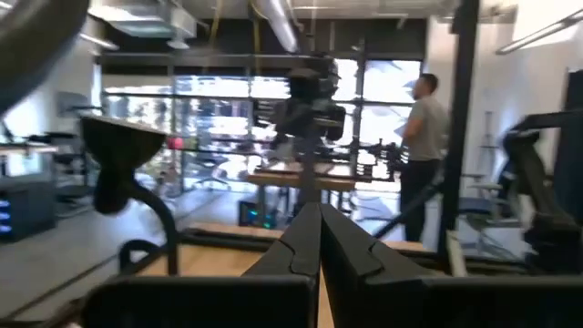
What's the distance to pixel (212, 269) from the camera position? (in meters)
around 0.72 m
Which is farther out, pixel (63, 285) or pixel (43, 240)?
pixel (43, 240)
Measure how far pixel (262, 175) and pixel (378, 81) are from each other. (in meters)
around 2.97 m
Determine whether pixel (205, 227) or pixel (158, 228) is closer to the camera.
pixel (205, 227)
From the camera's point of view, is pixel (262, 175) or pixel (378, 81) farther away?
pixel (378, 81)
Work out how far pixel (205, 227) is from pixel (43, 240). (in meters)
around 2.90 m
